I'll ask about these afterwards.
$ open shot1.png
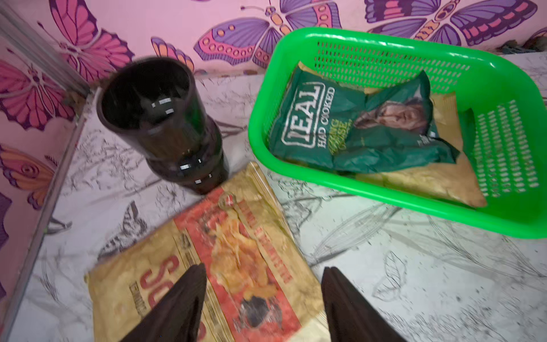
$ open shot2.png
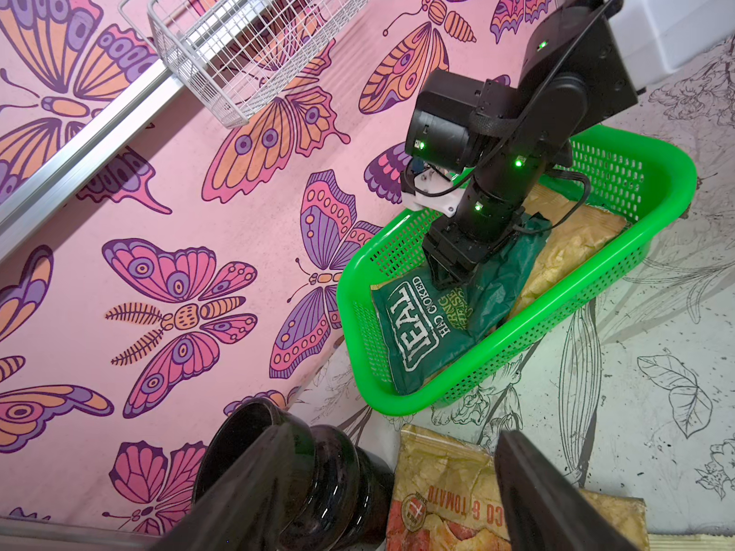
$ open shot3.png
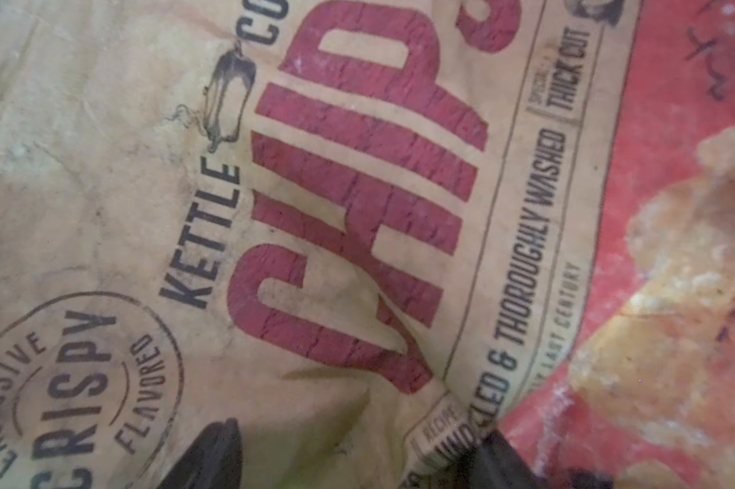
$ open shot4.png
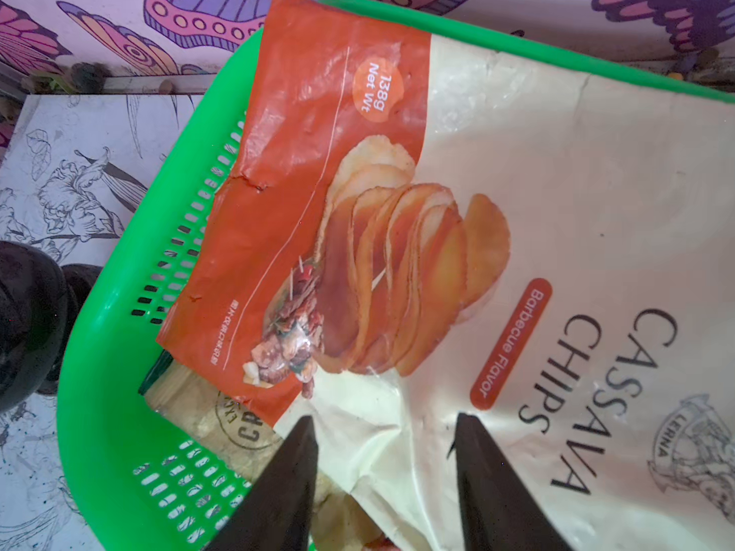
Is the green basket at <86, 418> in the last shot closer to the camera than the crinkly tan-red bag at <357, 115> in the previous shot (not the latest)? Nope
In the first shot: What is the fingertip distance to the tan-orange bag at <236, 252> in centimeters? 19.6 centimetres
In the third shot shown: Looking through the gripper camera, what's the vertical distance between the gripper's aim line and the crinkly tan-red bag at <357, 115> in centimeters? Up: 5.6 centimetres
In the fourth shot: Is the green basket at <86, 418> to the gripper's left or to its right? Left
